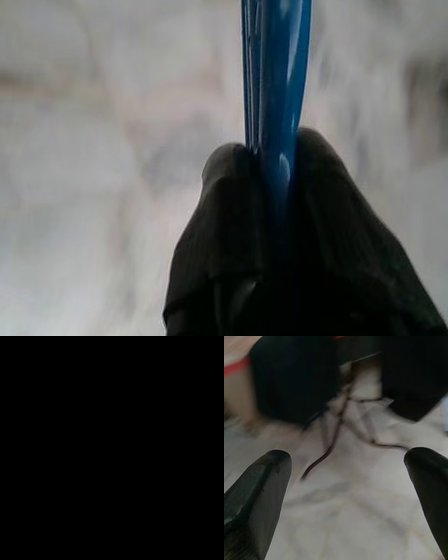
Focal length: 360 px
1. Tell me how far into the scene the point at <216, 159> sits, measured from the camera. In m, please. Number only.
0.078
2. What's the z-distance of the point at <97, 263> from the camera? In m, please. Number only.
0.676
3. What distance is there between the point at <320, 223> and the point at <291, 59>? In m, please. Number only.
0.029
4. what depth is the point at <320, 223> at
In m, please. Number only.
0.060
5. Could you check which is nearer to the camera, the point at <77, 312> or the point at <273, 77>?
point at <273, 77>
